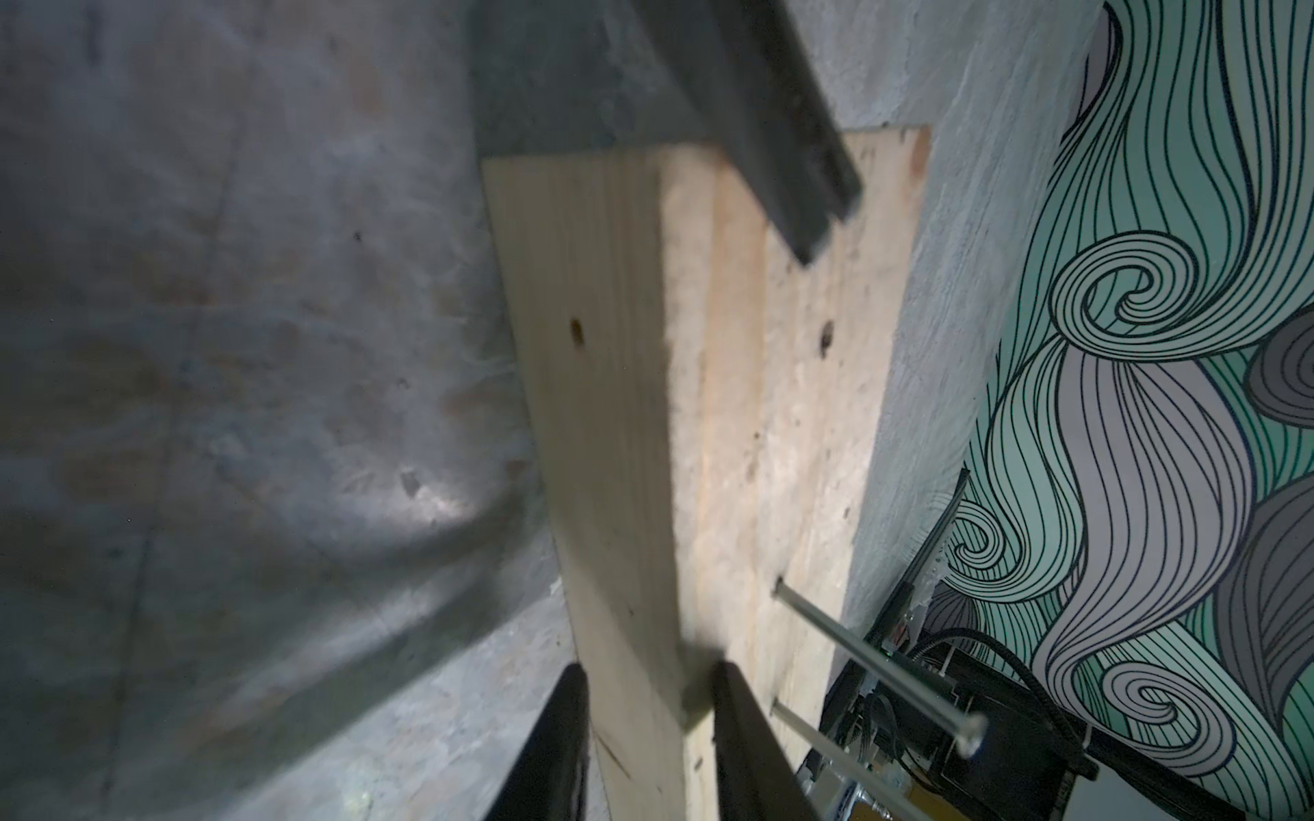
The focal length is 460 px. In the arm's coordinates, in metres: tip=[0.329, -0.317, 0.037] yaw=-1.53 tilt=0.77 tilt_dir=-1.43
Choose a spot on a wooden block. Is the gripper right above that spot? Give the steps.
Wooden block: at (705, 360)
Spot straight below the gripper: (648, 679)
Error right in the picture ≈ -0.001 m
Error up in the picture ≈ 0.066 m
Picture right, in the arm's axes = (cos(yaw), sin(yaw)) = (cos(-1.53), sin(-1.53)) = (0.041, -0.999)
Picture up, in the arm's axes = (-sin(yaw), cos(yaw)) = (0.999, 0.041)
Move = error right × picture right + error up × picture up = -0.001 × (0.041, -0.999) + 0.066 × (0.999, 0.041) = (0.066, 0.004) m
Goal = tip + move = (0.329, -0.317) + (0.066, 0.004) = (0.395, -0.313) m
Length of the move = √(0.066² + 0.004²) = 0.066 m
Lined up (within 0.02 m)? 0.066 ≥ 0.02, so no
